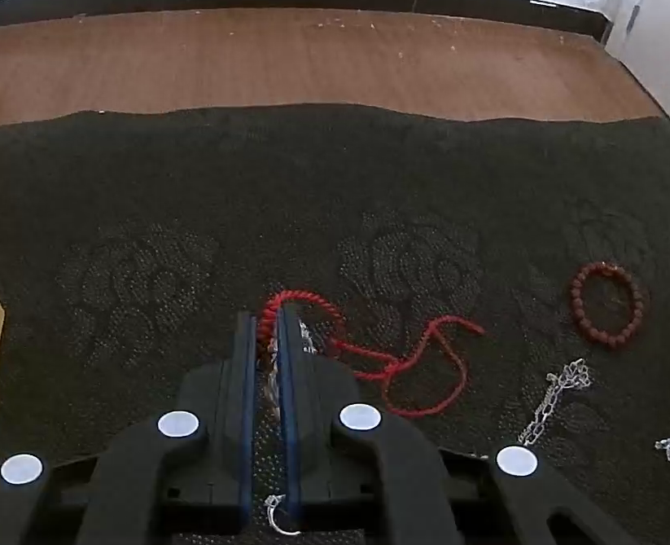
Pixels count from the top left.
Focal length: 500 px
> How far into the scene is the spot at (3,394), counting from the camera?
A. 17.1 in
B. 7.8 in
B
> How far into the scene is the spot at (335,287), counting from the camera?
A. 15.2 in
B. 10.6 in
B
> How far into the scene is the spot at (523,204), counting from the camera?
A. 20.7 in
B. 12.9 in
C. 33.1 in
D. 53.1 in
B
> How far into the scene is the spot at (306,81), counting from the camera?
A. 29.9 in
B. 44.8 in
B
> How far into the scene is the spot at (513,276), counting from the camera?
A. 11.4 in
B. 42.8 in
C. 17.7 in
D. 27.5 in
A
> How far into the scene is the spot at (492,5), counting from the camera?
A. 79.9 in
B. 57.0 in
B
